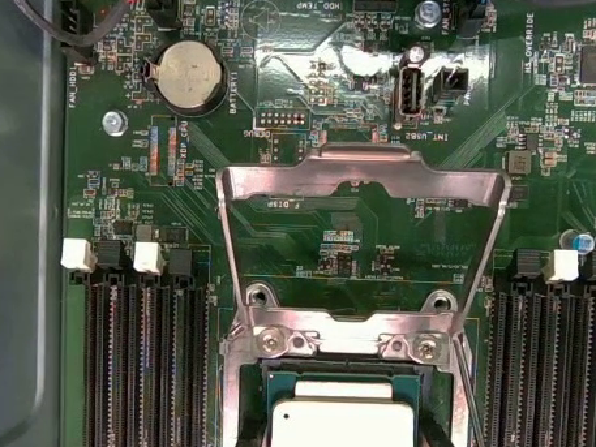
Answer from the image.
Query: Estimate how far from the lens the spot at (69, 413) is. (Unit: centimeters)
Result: approximately 16.2 cm
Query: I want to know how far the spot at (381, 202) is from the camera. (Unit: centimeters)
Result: approximately 15.9 cm
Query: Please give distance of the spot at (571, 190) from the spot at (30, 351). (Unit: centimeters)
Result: approximately 17.0 cm
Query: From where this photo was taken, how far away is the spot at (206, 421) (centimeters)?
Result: approximately 15.9 cm
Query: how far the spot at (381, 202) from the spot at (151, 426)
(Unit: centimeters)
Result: approximately 10.0 cm
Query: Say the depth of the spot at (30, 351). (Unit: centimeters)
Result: approximately 15.3 cm
